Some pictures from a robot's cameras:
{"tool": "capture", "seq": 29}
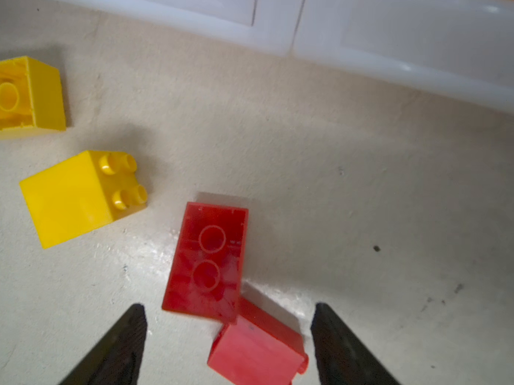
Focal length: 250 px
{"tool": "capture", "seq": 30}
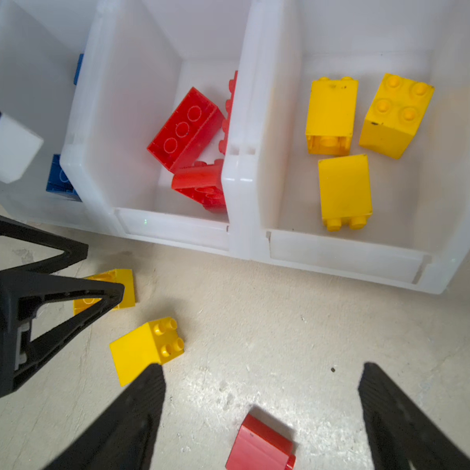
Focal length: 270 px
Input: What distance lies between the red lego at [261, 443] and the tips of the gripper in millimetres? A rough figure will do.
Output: About 128 millimeters straight-line.
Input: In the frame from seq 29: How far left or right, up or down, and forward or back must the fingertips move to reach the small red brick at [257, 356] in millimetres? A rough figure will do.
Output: Move 15 millimeters to the right, 43 millimeters down and 13 millimeters forward.
